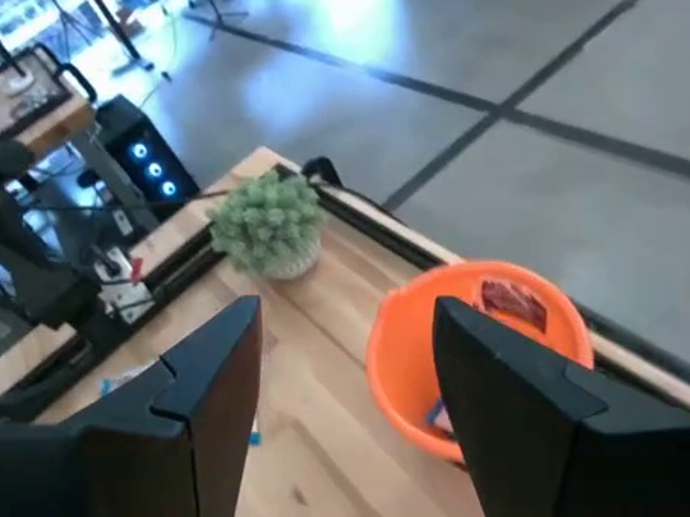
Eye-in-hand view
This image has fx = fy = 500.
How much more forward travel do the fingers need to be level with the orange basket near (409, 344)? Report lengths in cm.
29.1 cm
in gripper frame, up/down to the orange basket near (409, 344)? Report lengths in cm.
down 19.0 cm
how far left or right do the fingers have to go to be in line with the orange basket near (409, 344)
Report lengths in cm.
right 7.7 cm
